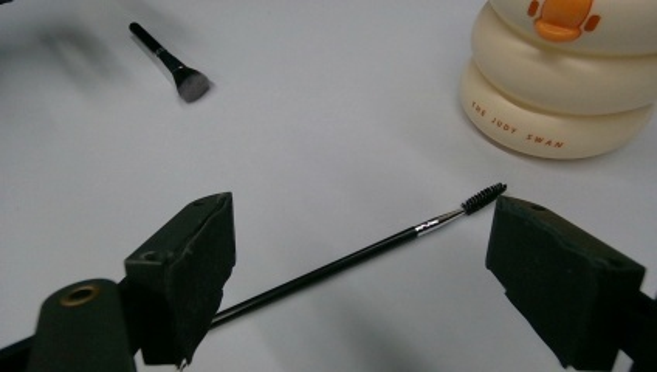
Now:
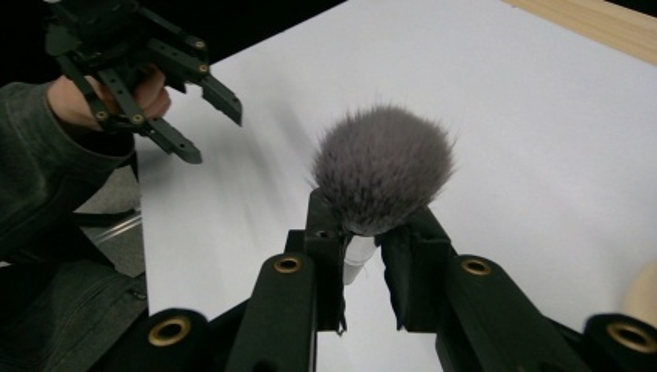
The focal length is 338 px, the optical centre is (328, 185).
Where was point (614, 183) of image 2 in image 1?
[442, 31]
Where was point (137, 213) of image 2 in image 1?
out of view
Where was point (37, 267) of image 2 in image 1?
out of view
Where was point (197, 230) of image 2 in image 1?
[14, 144]
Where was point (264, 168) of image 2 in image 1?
[105, 75]
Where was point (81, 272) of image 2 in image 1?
out of view
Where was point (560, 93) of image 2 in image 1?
out of view
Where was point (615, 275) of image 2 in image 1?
[454, 85]
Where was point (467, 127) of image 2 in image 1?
[319, 15]
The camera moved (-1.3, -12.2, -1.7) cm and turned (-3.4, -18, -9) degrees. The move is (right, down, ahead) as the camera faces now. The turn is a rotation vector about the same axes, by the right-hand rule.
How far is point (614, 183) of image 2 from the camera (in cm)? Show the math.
Same point in image 1: (442, 31)
Lens distortion: small
With the camera's turn undone = (442, 31) rotated by (3.4, 18, 9) degrees = (618, 6)
Parallax in y = 6 − 183 = -177 px
Pixels from centre = 6 − 185 = -179 px
Depth = (focal length × move down − pixels from centre × move ahead) ÷ parallax = (338 × (-12.2) − (-179) × (-1.7)) ÷ (-177) = (-4123.6 − 304.3) ÷ (-177) = -4427.9 ÷ (-177) = 25.0 cm
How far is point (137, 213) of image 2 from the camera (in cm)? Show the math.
Same point in image 1: out of view, so can't triangulate
Estimated depth ≈ 127.1 cm
